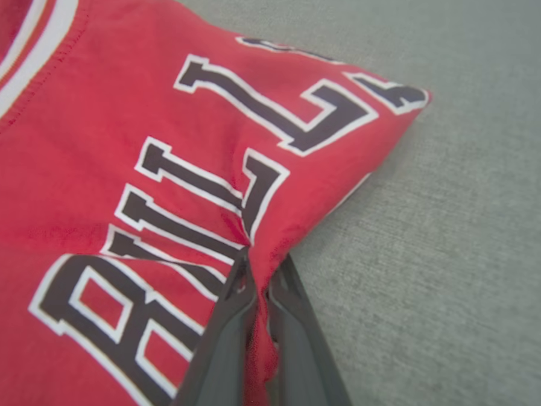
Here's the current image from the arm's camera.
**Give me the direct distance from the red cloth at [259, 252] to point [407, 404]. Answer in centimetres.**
Roughly 5.6 centimetres

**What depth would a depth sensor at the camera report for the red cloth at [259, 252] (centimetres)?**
Roughly 8.2 centimetres

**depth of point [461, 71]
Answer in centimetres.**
Roughly 13.9 centimetres

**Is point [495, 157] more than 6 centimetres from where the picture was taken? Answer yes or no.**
Yes

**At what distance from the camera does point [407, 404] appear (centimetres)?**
Roughly 7.5 centimetres

